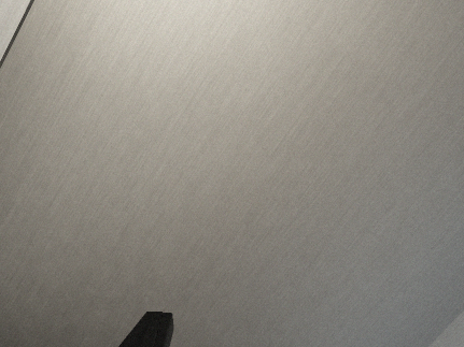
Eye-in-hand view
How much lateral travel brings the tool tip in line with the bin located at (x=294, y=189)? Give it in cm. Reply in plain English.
Probably 0.5 cm left.

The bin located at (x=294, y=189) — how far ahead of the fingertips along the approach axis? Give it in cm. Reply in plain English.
Something like 7.5 cm.

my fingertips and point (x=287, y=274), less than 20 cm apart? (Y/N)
Y

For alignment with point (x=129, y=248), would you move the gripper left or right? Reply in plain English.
Left, no doubt.

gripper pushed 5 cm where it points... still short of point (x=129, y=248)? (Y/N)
Y

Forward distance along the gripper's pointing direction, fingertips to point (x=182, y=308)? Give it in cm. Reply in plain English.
7.0 cm from the fingertips.

